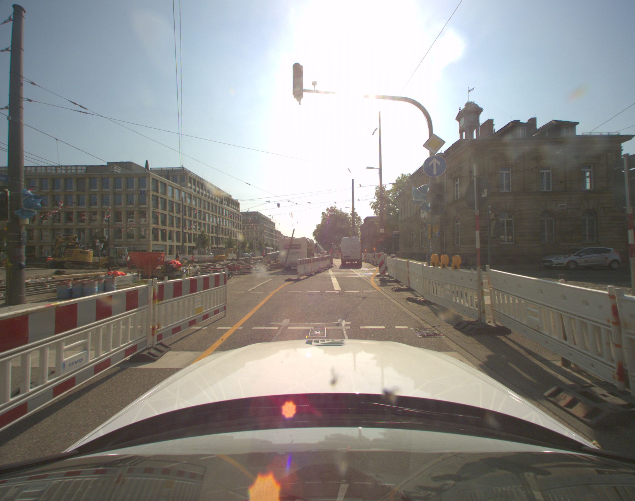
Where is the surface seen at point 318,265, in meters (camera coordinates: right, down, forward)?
(-0.20, 1.11, 16.06)

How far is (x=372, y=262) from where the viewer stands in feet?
71.8

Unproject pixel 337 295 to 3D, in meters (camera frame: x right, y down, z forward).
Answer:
(0.51, 1.51, 7.77)

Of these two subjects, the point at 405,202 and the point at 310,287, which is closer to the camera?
the point at 310,287

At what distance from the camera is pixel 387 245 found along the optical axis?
67.8 metres

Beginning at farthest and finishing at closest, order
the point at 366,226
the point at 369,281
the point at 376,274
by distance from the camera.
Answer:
1. the point at 366,226
2. the point at 376,274
3. the point at 369,281

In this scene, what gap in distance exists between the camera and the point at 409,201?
34.7m

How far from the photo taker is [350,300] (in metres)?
7.09

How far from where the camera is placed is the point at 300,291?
28.6 feet

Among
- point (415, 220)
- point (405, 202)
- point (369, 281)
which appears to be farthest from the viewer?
point (405, 202)

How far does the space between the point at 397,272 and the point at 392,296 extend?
11.1ft

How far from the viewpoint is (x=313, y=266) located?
14506 millimetres

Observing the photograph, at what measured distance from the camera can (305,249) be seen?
1757 centimetres

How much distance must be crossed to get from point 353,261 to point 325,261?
18.6 ft

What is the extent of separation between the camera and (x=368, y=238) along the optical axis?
2689 inches

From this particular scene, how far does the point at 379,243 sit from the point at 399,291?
6155cm

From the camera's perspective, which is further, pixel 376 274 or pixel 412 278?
pixel 376 274

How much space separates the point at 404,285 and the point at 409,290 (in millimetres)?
1265

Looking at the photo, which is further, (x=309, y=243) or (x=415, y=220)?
(x=415, y=220)

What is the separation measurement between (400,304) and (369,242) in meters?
62.7

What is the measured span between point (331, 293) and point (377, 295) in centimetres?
160

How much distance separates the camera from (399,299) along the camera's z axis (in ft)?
22.9

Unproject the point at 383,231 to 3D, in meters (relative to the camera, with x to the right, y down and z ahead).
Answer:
(5.30, -1.48, 20.55)
